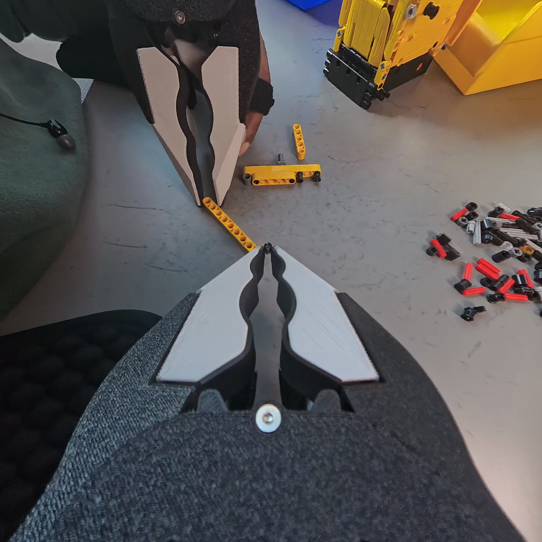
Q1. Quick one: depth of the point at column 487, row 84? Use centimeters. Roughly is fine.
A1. 25

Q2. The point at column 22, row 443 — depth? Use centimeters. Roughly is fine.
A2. 12

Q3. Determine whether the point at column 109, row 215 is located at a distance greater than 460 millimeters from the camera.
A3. no

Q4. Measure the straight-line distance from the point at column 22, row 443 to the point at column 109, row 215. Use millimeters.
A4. 159

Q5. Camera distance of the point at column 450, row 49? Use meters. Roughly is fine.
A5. 0.24

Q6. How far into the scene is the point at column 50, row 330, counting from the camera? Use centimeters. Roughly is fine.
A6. 14

